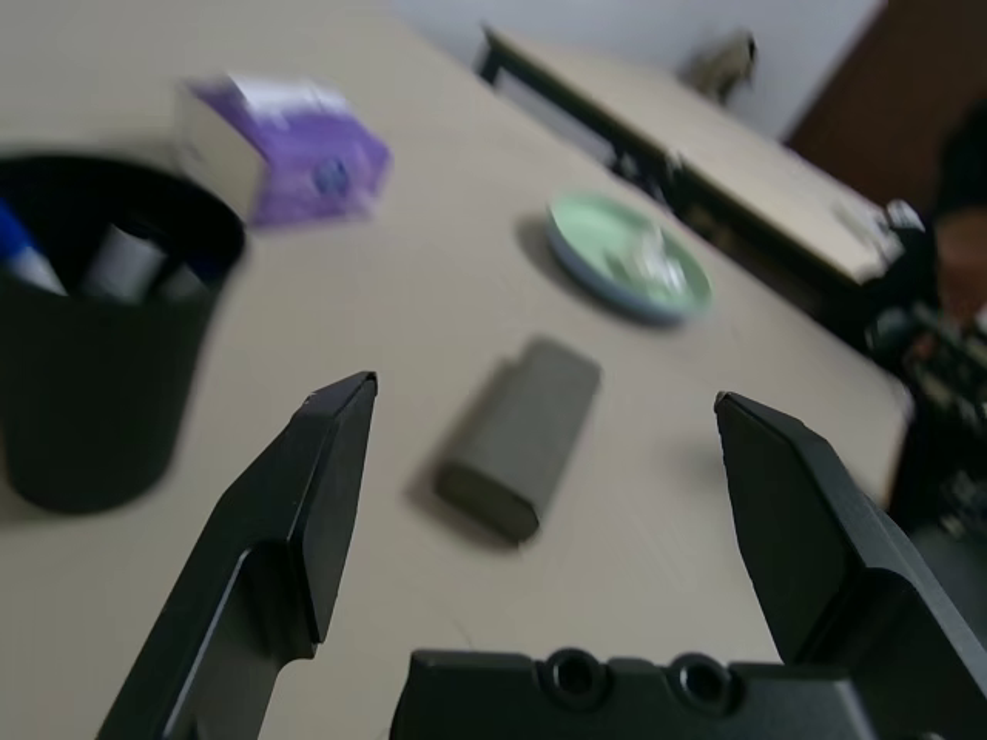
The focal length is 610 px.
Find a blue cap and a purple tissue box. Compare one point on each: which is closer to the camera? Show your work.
Blue cap: at (16, 239), depth ~ 18.9 cm
Purple tissue box: at (296, 165), depth ~ 41.0 cm
Compare the depths: 18.9 < 41.0
Closer: blue cap
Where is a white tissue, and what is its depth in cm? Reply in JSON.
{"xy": [269, 96], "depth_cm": 41.2}
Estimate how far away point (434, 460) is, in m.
0.343
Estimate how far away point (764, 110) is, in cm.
300.3
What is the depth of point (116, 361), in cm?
18.7
